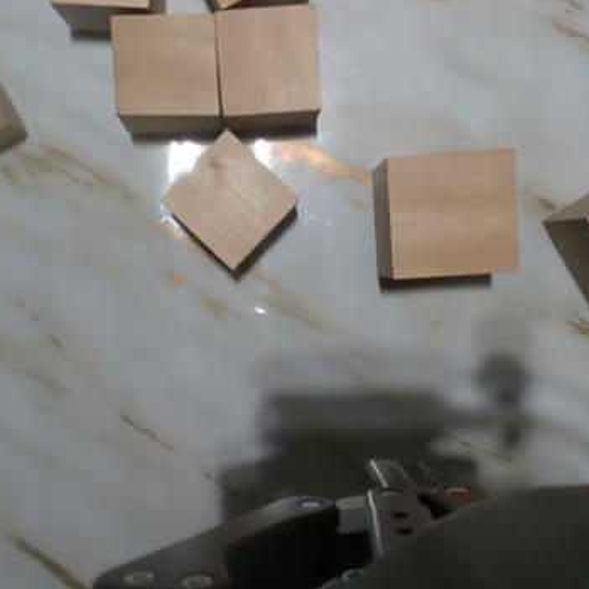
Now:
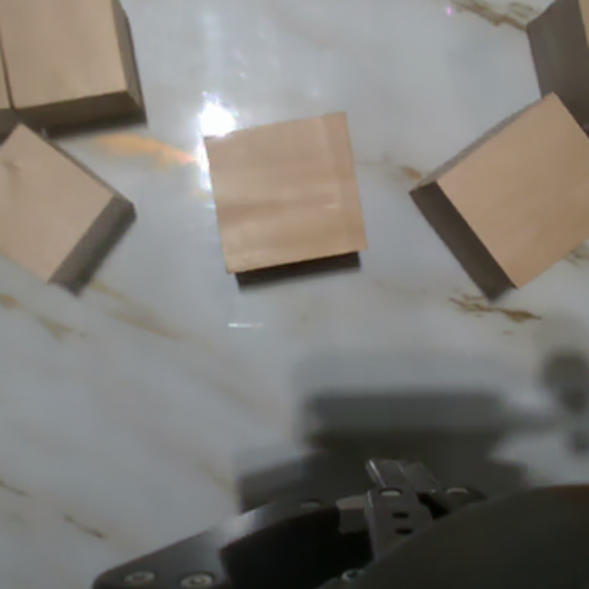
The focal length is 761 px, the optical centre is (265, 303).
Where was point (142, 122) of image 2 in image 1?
[312, 133]
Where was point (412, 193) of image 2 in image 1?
[547, 223]
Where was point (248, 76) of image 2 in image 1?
[412, 104]
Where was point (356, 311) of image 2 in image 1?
[482, 322]
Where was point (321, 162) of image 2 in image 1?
[487, 192]
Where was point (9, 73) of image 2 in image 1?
[221, 85]
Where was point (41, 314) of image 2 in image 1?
[204, 294]
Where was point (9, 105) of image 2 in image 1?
[218, 112]
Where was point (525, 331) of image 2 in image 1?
out of view
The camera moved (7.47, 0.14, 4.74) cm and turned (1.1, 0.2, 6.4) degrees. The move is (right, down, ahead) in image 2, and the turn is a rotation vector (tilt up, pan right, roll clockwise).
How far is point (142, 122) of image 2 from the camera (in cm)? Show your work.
In image 1: (312, 133)
Lens distortion: small
Without the rotation = (312, 133) rotated by (-1.1, -0.2, -6.4) degrees = (291, 144)
Parallax in x = 291 - 142 = 149 px
Pixels from centre = 291 - 265 = 26 px
Depth = (focal length * move right - pixels from centre * move ahead) / parallax = (761 * 7.47 - 26 * 4.74) / 149 = (5684.67 - 123.24) / 149 = 5561.43 / 149 = 37.3 cm
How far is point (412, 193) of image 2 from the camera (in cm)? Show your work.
In image 1: (547, 223)
Lens distortion: small
Without the rotation = (547, 223) rotated by (-1.1, -0.2, -6.4) degrees = (534, 207)
Parallax in x = 534 - 412 = 122 px
Pixels from centre = 534 - 265 = 269 px
Depth = (focal length * move right - pixels from centre * move ahead) / parallax = (761 * 7.47 - 269 * 4.74) / 122 = (5684.67 - 1275.06) / 122 = 4409.61 / 122 = 36.1 cm
